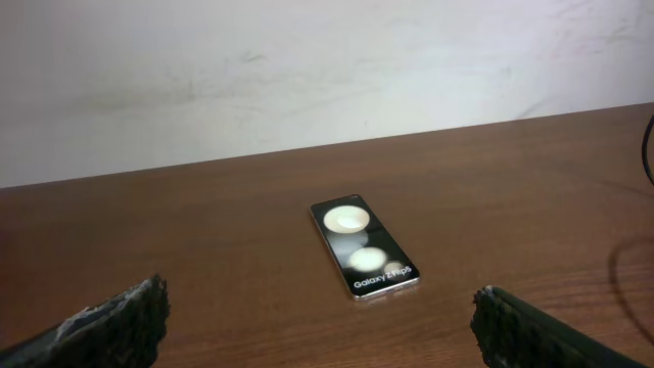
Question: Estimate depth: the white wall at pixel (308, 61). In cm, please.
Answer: 54.9 cm.

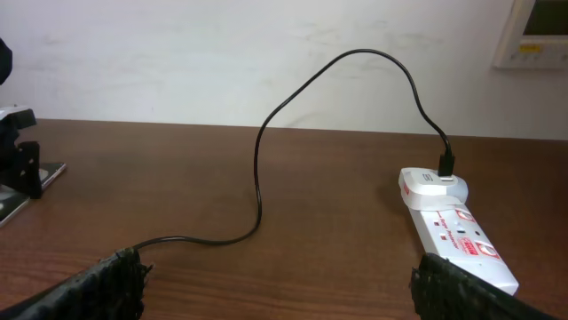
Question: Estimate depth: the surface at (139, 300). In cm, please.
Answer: 9.5 cm.

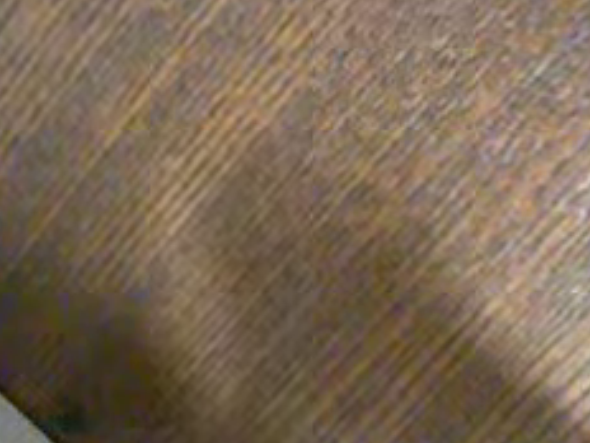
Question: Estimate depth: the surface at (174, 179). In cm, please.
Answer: 11.4 cm.

